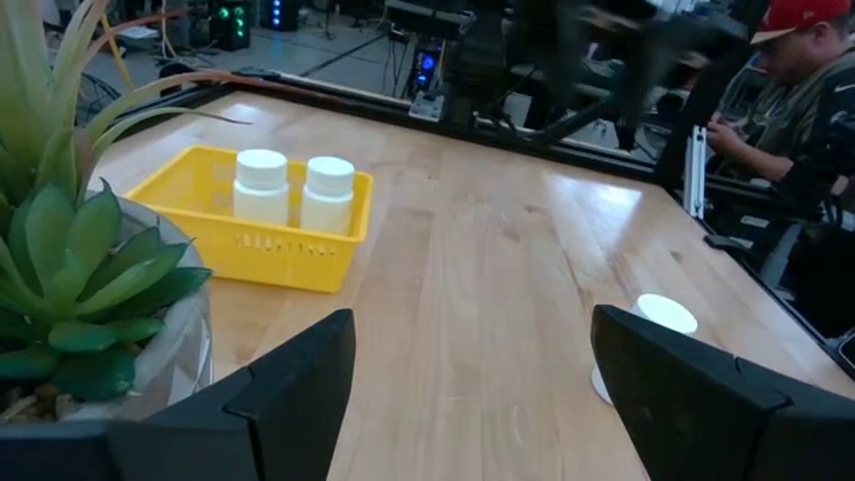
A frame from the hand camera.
Estimate the left/right move needed to align the gripper with the basket located at [295, 191]. Use m. Tell me briefly.
Answer: 0.122 m left, approximately.
how far away is the basket located at [295, 191] from the camera in this shot
Use m. Tell me briefly.
Answer: Estimated at 0.356 m.
